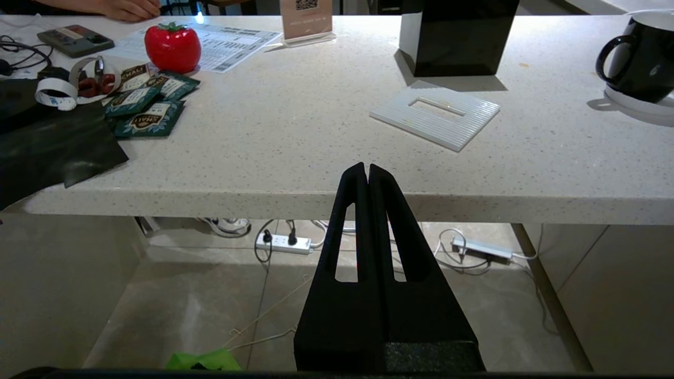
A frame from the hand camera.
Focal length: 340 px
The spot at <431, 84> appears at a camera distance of 537 mm.
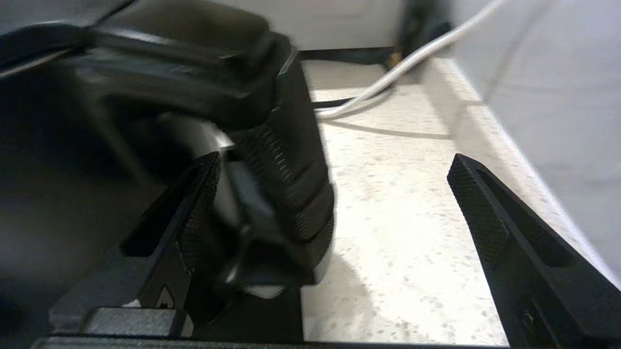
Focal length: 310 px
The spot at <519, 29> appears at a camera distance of 234 mm.
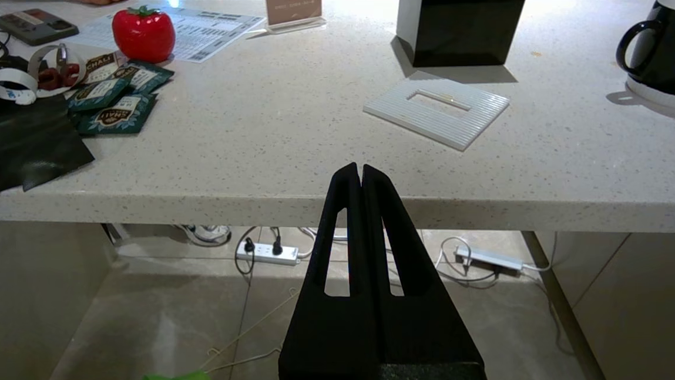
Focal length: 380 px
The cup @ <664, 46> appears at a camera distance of 444 mm.
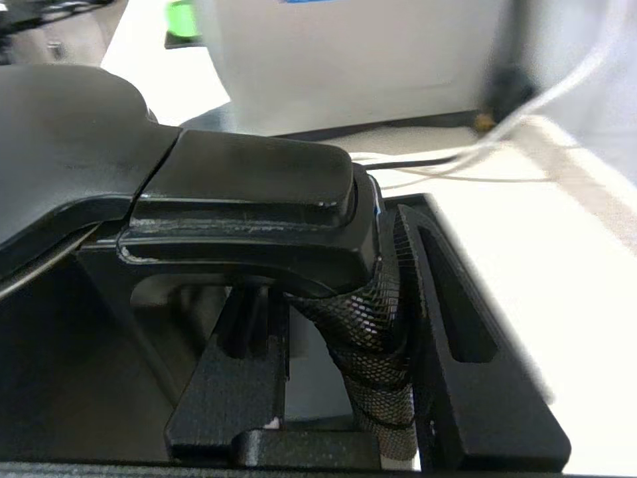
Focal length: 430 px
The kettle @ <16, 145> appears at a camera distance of 85 mm.
